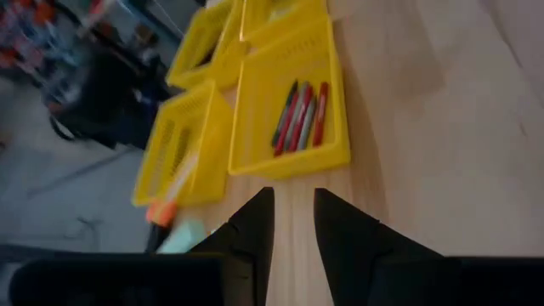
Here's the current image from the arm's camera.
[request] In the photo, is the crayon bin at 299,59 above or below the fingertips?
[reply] above
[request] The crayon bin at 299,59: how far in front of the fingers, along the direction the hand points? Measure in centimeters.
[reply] 23.6
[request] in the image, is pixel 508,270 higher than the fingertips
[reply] no
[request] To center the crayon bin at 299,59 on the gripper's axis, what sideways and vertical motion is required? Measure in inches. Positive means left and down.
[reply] (-0.7, -2.0)
